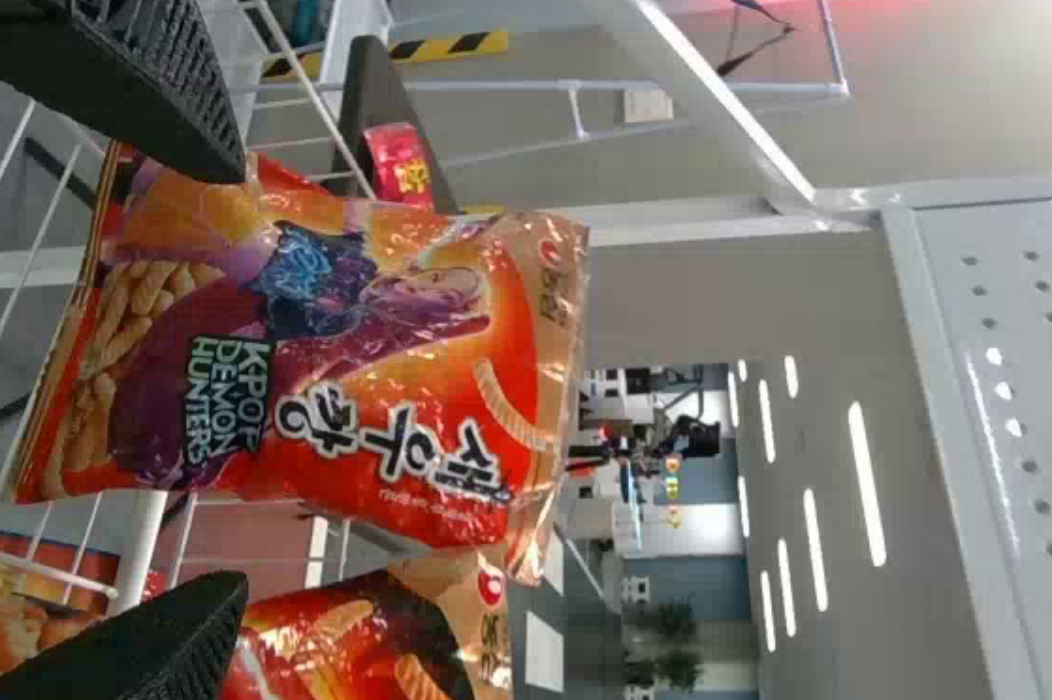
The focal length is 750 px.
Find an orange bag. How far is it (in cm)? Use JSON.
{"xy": [271, 339], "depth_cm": 27.3}
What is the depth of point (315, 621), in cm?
24.4
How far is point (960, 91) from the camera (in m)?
1.650
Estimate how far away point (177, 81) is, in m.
0.123
